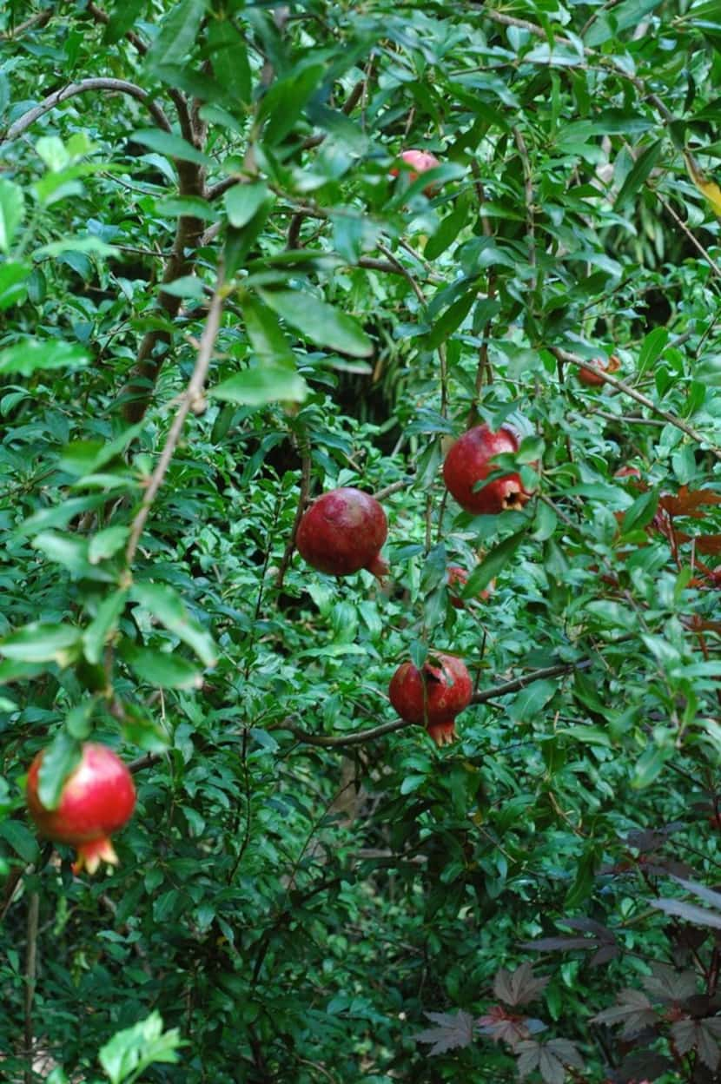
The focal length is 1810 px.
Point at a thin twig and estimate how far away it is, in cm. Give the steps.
Location: (401, 723)
Edge pixels: (300, 741), (592, 660)
Size in the image = sqrt((592 - 300)^2 + (741 - 660)^2) = 303 px
Physical size: about 31.3 cm
Distance = focal length * physical size / size in the image = 1810 * 31.3 / 303 = 187.0 cm
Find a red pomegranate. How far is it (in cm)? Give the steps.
Location: (86, 805)
Edge pixels: (73, 870), (99, 743)
Size in the image = sqrt((99 - 73)^2 + (870 - 743)^2) = 130 px
Physical size: about 8.2 cm
Distance = focal length * physical size / size in the image = 1810 * 8.2 / 130 = 114.2 cm
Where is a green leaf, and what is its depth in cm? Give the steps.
Location: (320, 321)
Edge pixels: (263, 289), (372, 351)
Size in the image = sqrt((372 - 263)^2 + (351 - 289)^2) = 125 px
Physical size: about 8.4 cm
Distance = focal length * physical size / size in the image = 1810 * 8.4 / 125 = 121.6 cm
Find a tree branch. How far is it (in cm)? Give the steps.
Location: (182, 413)
Edge pixels: (128, 563), (221, 266)
Size in the image = sqrt((221 - 128)^2 + (563 - 266)^2) = 311 px
Physical size: about 19.4 cm
Distance = focal length * physical size / size in the image = 1810 * 19.4 / 311 = 112.9 cm
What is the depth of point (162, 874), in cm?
187.7
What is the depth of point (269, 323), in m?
1.251
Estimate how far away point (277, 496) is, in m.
2.130
